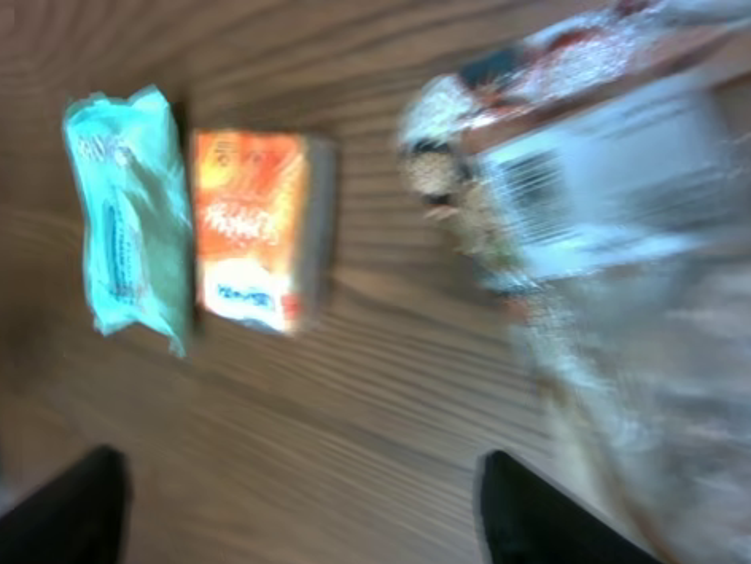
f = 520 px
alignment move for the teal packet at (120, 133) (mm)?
Left: 90 millimetres, up: 36 millimetres
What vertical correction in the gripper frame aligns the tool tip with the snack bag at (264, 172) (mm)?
Up: 30 millimetres
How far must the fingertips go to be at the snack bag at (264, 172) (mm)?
Around 119 millimetres
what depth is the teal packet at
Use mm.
Around 234 millimetres
